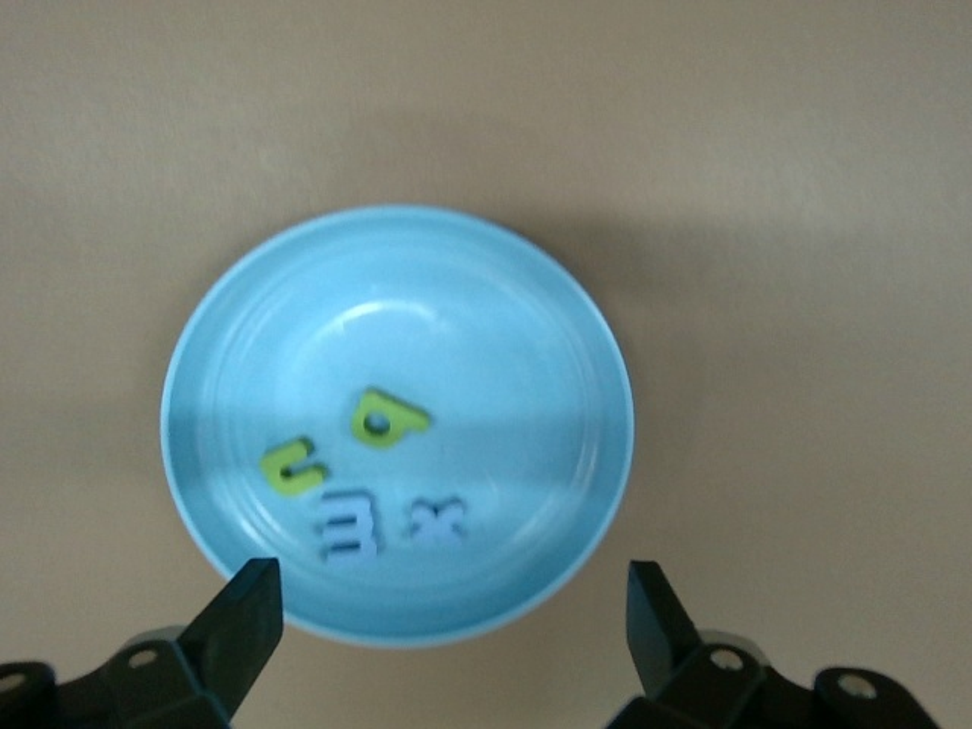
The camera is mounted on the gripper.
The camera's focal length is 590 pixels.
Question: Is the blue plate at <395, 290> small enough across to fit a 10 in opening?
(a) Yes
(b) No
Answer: a

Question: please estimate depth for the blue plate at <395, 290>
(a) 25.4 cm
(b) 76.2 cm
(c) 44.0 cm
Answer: a

